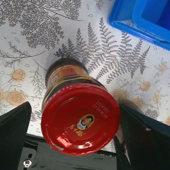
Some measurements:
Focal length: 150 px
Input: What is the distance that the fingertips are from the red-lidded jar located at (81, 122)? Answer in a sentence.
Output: Distance from the claw tips to the red-lidded jar located at (81, 122) is estimated at 32 millimetres.
